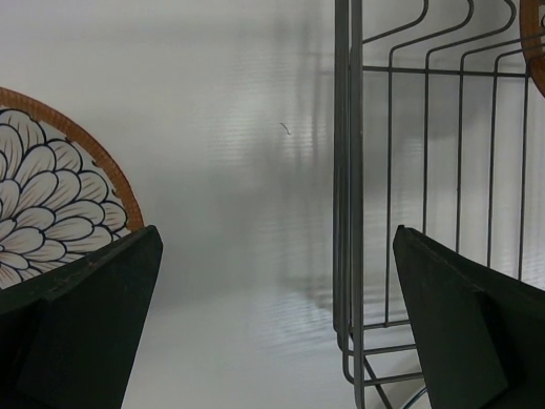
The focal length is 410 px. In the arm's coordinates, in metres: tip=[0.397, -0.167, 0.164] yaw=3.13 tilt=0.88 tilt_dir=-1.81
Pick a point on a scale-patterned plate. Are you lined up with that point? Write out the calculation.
Scale-patterned plate: at (43, 197)
Where the gripper would land, going straight down: (228, 205)
Error right in the picture ≈ -0.116 m
Error up in the picture ≈ 0.010 m
Picture right, in the arm's axes = (cos(yaw), sin(yaw)) = (cos(3.13), sin(3.13)) = (-1.000, 0.012)
Picture up, in the arm's axes = (-sin(yaw), cos(yaw)) = (-0.012, -1.000)
Move = error right · picture right + error up · picture up = -0.116 · (-1.000, 0.012) + 0.010 · (-0.012, -1.000) = (0.116, -0.011) m
Target = tip + move = (0.397, -0.167) + (0.116, -0.011) = (0.513, -0.178) m
Distance to move = √(0.116² + (-0.011)²) = 0.117 m
Lined up (within 0.02 m)? 0.117 ≥ 0.02, so no
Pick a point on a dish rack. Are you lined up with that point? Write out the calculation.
Dish rack: at (454, 151)
Where the gripper would land, going straight down: (228, 205)
Error right in the picture ≈ 0.184 m
Error up in the picture ≈ 0.038 m
Picture right, in the arm's axes = (cos(yaw), sin(yaw)) = (cos(3.13), sin(3.13)) = (-1.000, 0.012)
Picture up, in the arm's axes = (-sin(yaw), cos(yaw)) = (-0.012, -1.000)
Move = error right · picture right + error up · picture up = 0.184 · (-1.000, 0.012) + 0.038 · (-0.012, -1.000) = (-0.184, -0.036) m
Target = tip + move = (0.397, -0.167) + (-0.184, -0.036) = (0.213, -0.203) m
Distance to move = √((-0.184)² + (-0.036)²) = 0.187 m
Lined up (within 0.02 m)? 0.187 ≥ 0.02, so no
